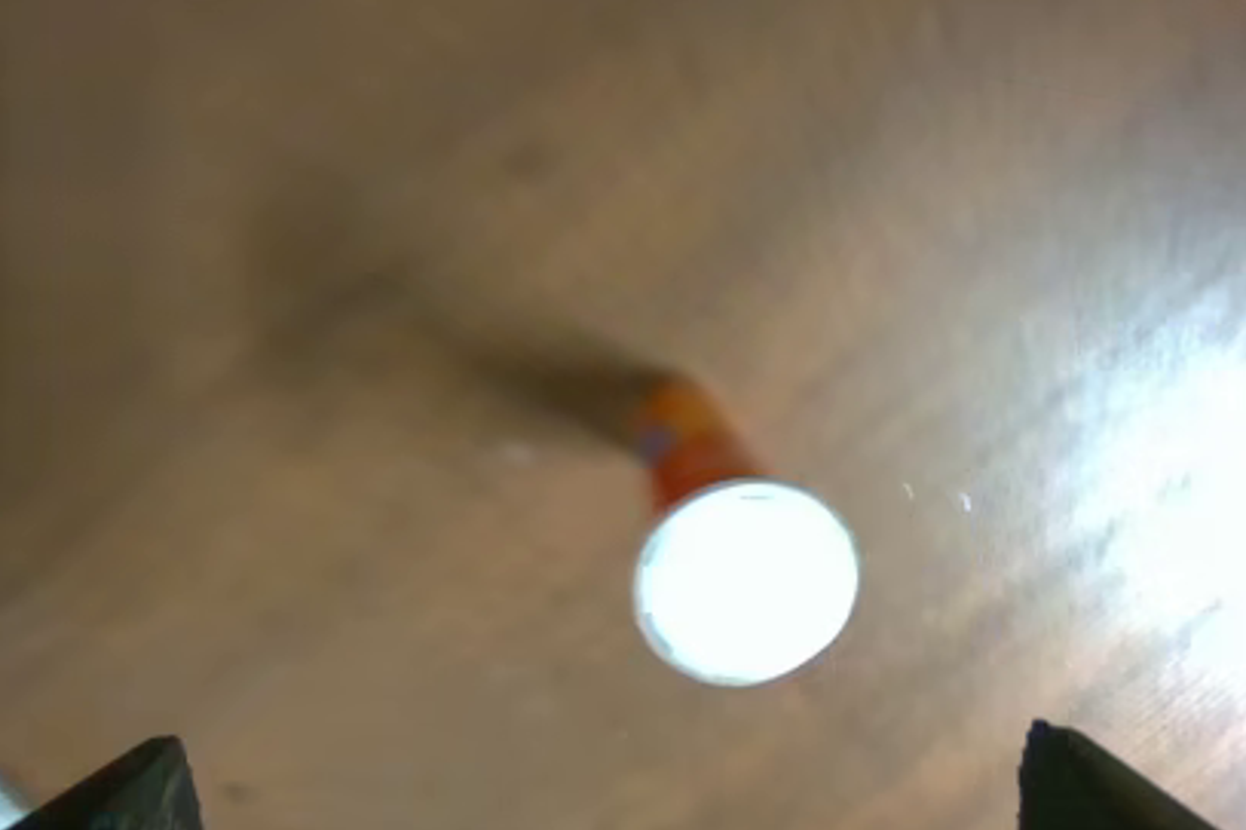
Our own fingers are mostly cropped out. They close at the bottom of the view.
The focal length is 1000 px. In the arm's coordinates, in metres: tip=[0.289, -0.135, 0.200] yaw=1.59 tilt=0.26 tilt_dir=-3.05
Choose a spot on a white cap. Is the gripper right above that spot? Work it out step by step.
White cap: at (745, 580)
Where the gripper would land: (586, 424)
Gap right in the image ≈ 0.027 m
Gap up in the image ≈ -0.002 m
Image right, in the arm's axes = (cos(yaw), sin(yaw)) = (cos(1.59), sin(1.59)) = (-0.019, 1.000)
Image up, in the arm's axes = (-sin(yaw), cos(yaw)) = (-1.000, -0.019)
Move = gap right × image right + gap up × image up = 0.027 × (-0.019, 1.000) + (-0.002) × (-1.000, -0.019) = (0.001, 0.027) m
Goal = tip + move = (0.289, -0.135) + (0.001, 0.027) = (0.290, -0.108) m
Distance to move = √(0.001² + 0.027²) = 0.027 m
Lined up (within 0.02 m)? 0.027 ≥ 0.02, so no
